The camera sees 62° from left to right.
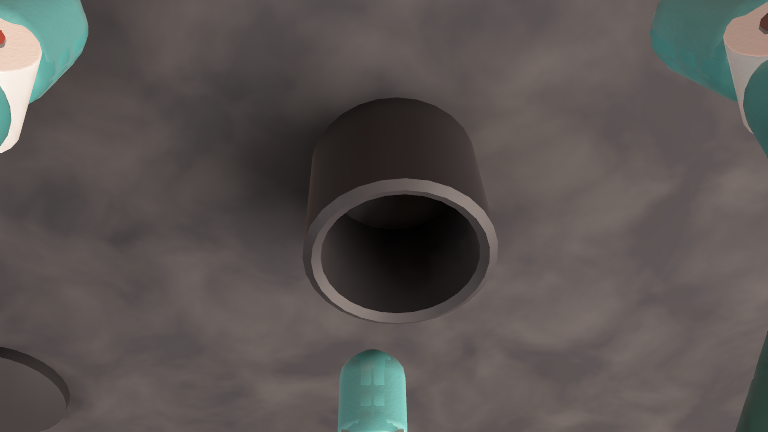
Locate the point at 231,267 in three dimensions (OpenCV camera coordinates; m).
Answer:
(-0.068, 0.023, 0.286)

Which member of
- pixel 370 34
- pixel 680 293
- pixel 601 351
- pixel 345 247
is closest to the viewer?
pixel 370 34

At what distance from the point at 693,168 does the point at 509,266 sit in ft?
0.284

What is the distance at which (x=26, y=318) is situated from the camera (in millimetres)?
302

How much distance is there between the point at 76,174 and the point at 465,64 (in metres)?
0.157

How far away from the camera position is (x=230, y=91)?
232 mm

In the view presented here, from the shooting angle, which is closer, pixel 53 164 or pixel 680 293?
pixel 53 164

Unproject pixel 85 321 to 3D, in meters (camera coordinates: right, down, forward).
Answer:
(-0.143, 0.050, 0.305)

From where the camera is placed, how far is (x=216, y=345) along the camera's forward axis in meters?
0.319

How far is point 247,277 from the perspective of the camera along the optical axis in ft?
0.953

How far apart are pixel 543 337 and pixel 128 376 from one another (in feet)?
0.705

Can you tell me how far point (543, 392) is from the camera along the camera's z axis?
0.351 m

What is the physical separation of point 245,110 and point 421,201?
79 millimetres

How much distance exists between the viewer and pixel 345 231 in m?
0.255

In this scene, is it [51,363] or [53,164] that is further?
[51,363]

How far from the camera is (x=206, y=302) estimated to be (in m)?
0.300

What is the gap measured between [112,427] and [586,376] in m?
0.264

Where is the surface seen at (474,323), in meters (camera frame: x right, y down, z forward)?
(0.045, 0.053, 0.315)

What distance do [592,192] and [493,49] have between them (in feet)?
0.263

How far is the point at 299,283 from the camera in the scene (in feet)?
0.964

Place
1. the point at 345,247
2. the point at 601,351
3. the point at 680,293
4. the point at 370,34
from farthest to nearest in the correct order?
the point at 601,351 > the point at 680,293 > the point at 345,247 > the point at 370,34

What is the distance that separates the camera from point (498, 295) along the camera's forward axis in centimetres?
30.3

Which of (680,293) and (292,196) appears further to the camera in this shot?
(680,293)
